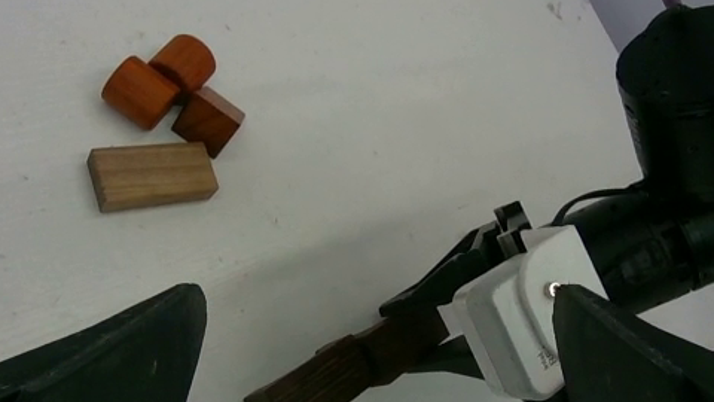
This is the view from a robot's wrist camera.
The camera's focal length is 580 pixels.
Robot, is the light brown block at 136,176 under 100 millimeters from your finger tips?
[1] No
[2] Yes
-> [1]
